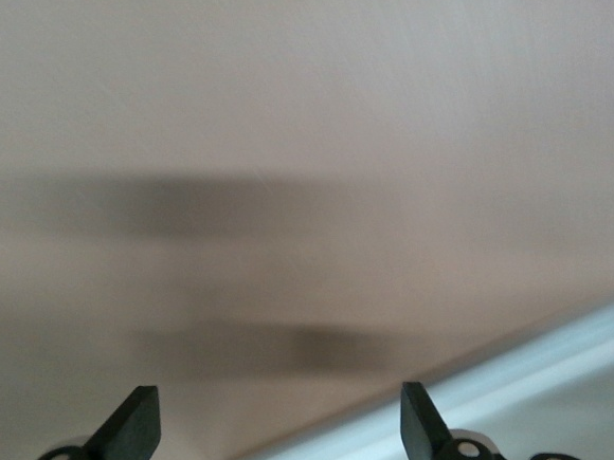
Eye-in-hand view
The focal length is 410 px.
Input: Work out which of the spot at column 58, row 316 and the spot at column 20, row 21 is closer to the camera. Answer in a sentence.
Output: Comparing how far the spot at column 58, row 316 and the spot at column 20, row 21 are from the camera, the nearer is the spot at column 20, row 21.
Input: Need depth of the spot at column 143, row 459 from the camera. (in millimetres) Answer in a sentence.
Output: The distance between the lens and the spot at column 143, row 459 is 134 mm.
Input: The spot at column 457, row 189 is less than 110 mm from camera, true? Yes or no?
Output: no
Input: Camera distance of the spot at column 563, row 407 (millimetres)? Answer in a sentence.
Output: The distance between the camera and the spot at column 563, row 407 comes out to 232 mm.
Input: What is the direct line distance between the spot at column 457, row 189 and the spot at column 505, row 179 (millimetres)? Answer in a sentence.
Output: The distance from the spot at column 457, row 189 to the spot at column 505, row 179 is 23 mm.
